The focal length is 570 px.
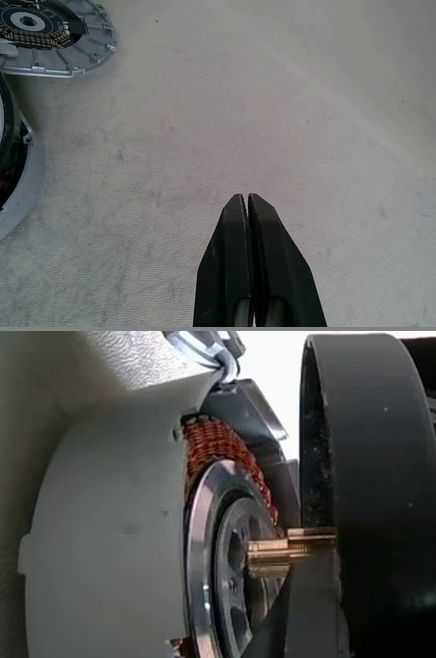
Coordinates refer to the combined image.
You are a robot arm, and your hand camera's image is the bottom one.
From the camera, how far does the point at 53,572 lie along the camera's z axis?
0.092m

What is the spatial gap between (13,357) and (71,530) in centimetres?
3.2

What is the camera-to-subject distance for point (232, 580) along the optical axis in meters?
0.114

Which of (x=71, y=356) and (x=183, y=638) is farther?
(x=71, y=356)

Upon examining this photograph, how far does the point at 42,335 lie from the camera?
0.110 meters

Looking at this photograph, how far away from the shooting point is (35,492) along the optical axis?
0.332 ft

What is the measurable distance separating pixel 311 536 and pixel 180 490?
0.022 m

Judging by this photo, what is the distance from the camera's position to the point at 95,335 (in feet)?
0.422

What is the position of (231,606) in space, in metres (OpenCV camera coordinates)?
(0.002, 0.022, 0.109)

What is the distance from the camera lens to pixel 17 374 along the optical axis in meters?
0.101

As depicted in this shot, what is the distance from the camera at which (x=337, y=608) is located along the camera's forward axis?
0.069m

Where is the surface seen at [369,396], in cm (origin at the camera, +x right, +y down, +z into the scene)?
(2.4, -1.6, 8.7)

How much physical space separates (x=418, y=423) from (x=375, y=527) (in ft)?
0.064

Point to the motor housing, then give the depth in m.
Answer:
(113, 642), 0.088 m

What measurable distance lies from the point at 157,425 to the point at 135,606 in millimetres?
33

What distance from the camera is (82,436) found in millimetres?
106

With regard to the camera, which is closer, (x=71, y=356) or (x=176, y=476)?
(x=176, y=476)

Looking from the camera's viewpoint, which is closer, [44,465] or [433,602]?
[433,602]
